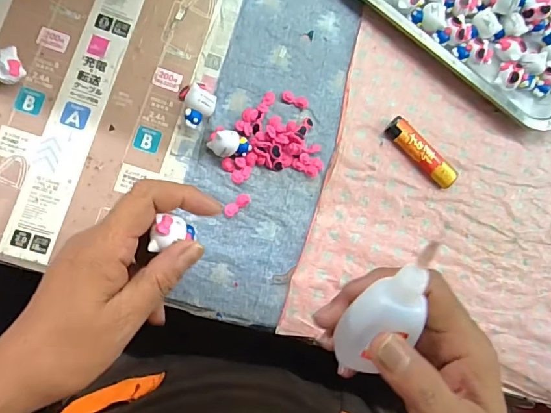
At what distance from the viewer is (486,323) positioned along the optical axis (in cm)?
39.5

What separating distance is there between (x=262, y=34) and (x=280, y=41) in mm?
18

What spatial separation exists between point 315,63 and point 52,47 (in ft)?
0.739

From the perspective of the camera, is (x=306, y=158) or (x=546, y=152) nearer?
(x=306, y=158)

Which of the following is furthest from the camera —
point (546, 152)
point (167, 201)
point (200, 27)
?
point (546, 152)

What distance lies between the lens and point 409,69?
1.339ft

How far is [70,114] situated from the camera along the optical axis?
345 millimetres

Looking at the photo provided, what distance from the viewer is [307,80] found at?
38.6 centimetres

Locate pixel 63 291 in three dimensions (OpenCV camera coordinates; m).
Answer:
(-0.117, 0.047, 0.232)

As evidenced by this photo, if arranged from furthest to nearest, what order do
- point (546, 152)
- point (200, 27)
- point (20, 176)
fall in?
point (546, 152) → point (200, 27) → point (20, 176)

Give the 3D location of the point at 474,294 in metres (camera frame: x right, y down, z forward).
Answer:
(0.185, 0.082, 0.393)

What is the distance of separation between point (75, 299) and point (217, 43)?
0.251 meters

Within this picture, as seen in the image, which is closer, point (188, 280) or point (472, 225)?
point (188, 280)

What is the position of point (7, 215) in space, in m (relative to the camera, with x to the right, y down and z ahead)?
(-0.209, 0.007, 0.328)

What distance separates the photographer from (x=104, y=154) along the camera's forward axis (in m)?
0.346

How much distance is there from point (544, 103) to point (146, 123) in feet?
1.257

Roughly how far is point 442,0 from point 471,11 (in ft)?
0.111

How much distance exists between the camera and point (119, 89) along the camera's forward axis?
35.5 cm

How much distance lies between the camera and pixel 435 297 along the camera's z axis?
0.801 ft

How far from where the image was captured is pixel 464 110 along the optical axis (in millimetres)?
414

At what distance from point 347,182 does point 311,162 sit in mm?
39

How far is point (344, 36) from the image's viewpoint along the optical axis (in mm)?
397
